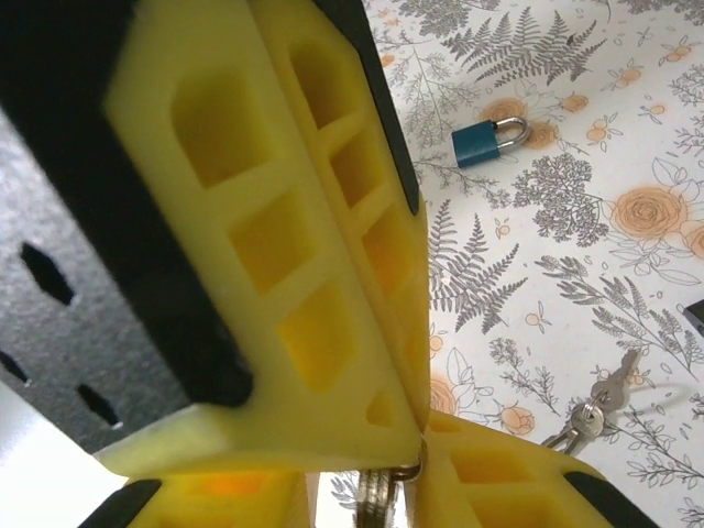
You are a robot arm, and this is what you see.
**Say how far the blue padlock at (490, 142) is from the spot at (340, 337). Answer in a sentence.**
The blue padlock at (490, 142) and the spot at (340, 337) sit about 33.6 cm from each other.

**How far is the spot at (504, 246) from me, looking through this camera? Answer in a sentence.**
Relative to the camera, the spot at (504, 246) sits at a depth of 31.6 cm.

**Length of the straight line joining the spot at (504, 246) and the spot at (658, 311)? Answer in a sentence.**
distance from the spot at (504, 246) to the spot at (658, 311) is roughly 10.3 cm

**Find the distance between the blue padlock at (490, 142) and the camera. Answer in a sentence.**
The depth of the blue padlock at (490, 142) is 34.9 cm.

